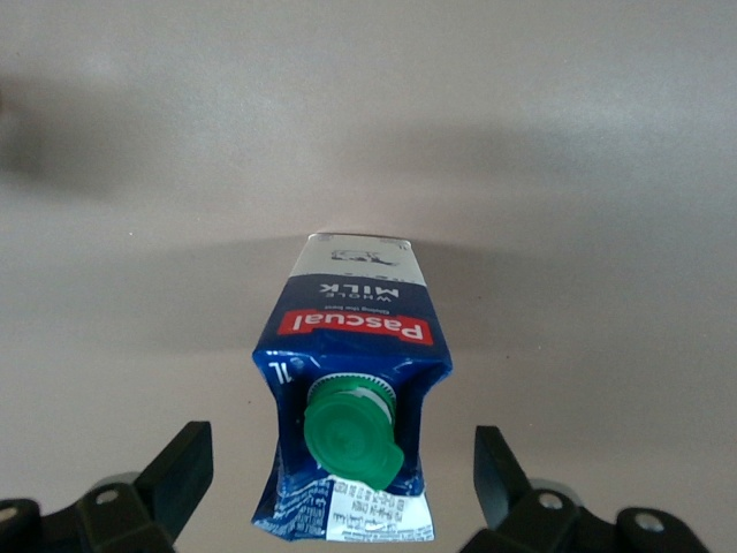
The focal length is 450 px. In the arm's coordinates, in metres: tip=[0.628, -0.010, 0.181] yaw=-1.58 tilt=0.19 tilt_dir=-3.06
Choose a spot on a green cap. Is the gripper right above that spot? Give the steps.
Green cap: at (349, 415)
Spot straight below the gripper: (344, 450)
Gap right in the image: about 0.003 m
Gap up in the image: about 0.025 m
Image right, in the arm's axes = (cos(yaw), sin(yaw)) = (cos(-1.58), sin(-1.58)) = (-0.009, -1.000)
Image up, in the arm's axes = (-sin(yaw), cos(yaw)) = (1.000, -0.009)
Move = gap right * image right + gap up * image up = 0.003 * (-0.009, -1.000) + 0.025 * (1.000, -0.009) = (0.025, -0.003) m
Goal = tip + move = (0.628, -0.010) + (0.025, -0.003) = (0.653, -0.013) m
Distance to move = sqrt(0.025^2 + (-0.003)^2) = 0.025 m
Lined up (within 0.02 m)? 0.025 >= 0.02, so no
